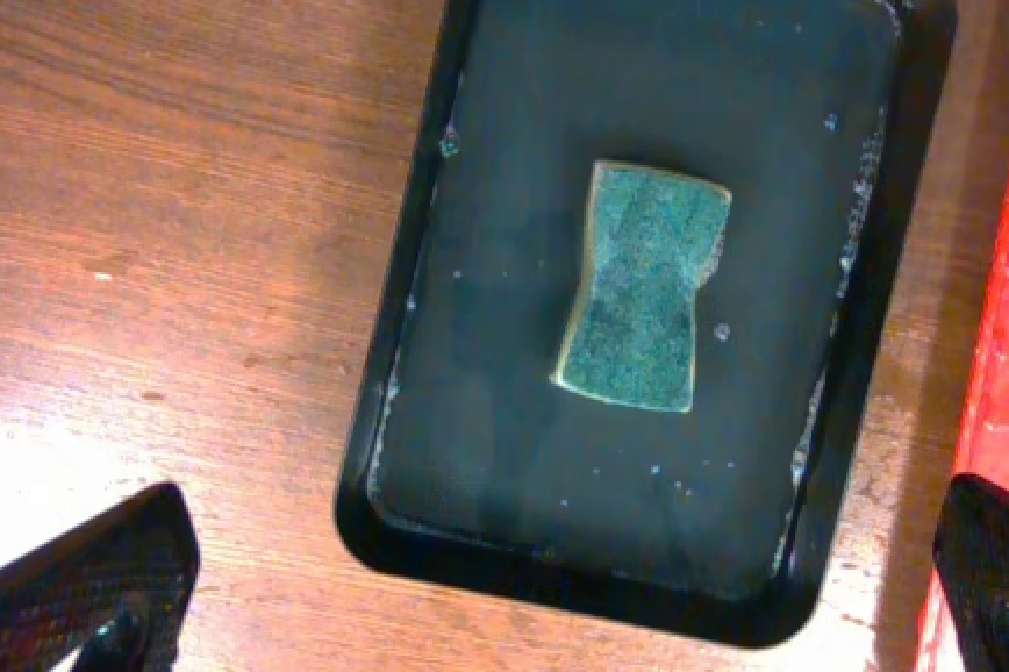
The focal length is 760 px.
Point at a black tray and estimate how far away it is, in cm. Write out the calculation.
Pixel: (503, 303)
Endpoints: (403, 202), (884, 309)
Size in pixels = √((884 - 403)² + (309 - 202)²) = 493 px
True size ≈ 20.1 cm
Distance from the camera = focal length · true size / size in pixels = 760 · 20.1 / 493 = 31.0 cm
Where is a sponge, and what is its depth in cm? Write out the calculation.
Pixel: (645, 284)
Endpoints: (619, 406), (665, 171)
Size in pixels = √((665 - 619)² + (406 - 171)²) = 239 px
True size ≈ 9.6 cm
Distance from the camera = focal length · true size / size in pixels = 760 · 9.6 / 239 = 30.5 cm
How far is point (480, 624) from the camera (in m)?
0.323
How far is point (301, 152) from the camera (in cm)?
31.5
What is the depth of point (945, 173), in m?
0.325
